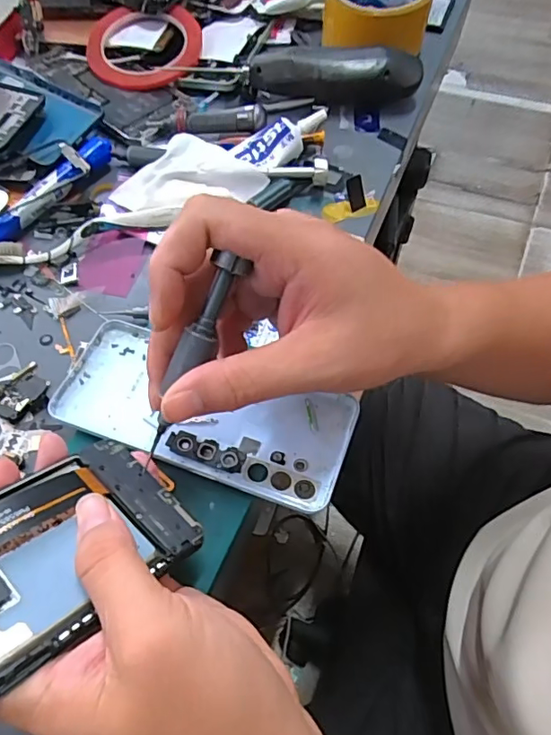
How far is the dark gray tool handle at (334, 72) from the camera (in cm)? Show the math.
Edge pixels: (247, 75), (422, 77)
Physical span ≈ 15.0 cm
Span in pixels = √((422 − 247)² + (77 − 75)²) = 175 px
Focal length ≈ 530 px
Distance from the camera = focal length × physical span / span in pixels = 530 × 15.0 / 175 = 45.4 cm
